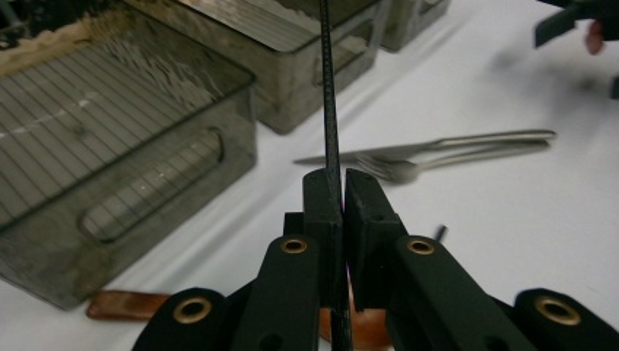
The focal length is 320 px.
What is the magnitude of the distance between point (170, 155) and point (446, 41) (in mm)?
355

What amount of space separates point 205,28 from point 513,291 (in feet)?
0.916

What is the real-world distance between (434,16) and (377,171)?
267mm

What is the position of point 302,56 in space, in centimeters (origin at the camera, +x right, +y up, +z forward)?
(-0.3, 8.1, 21.6)

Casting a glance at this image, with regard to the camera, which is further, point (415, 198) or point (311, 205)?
point (415, 198)

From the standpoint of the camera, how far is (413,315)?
6.3 centimetres

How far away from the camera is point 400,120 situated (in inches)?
11.34

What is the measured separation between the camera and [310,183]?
0.316 feet

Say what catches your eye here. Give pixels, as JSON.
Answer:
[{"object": "thin black chopstick", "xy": [327, 88]}]

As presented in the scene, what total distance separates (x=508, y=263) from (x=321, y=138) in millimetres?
162

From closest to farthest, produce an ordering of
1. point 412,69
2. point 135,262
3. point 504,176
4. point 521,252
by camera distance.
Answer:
point 135,262
point 521,252
point 504,176
point 412,69

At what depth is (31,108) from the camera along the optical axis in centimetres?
26.4

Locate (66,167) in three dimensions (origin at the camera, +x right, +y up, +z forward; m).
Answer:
(-0.178, 0.005, 0.230)

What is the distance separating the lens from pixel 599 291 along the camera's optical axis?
201mm

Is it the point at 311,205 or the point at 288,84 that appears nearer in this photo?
the point at 311,205

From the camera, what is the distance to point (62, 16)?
1.014ft

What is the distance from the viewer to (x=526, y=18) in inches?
17.10

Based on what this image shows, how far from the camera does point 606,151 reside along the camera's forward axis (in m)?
0.281
